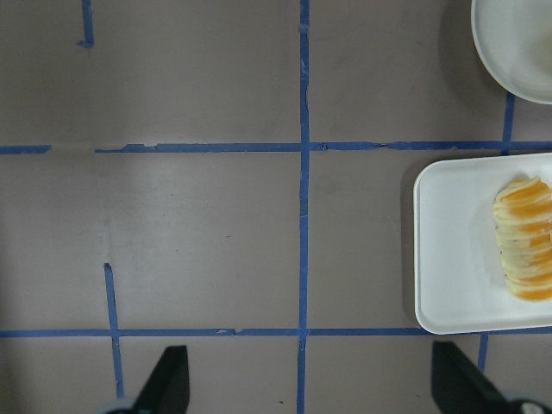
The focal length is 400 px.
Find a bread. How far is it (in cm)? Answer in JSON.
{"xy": [522, 209], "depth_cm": 44.9}
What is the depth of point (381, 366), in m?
0.531
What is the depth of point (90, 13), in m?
0.446
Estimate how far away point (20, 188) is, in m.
0.484
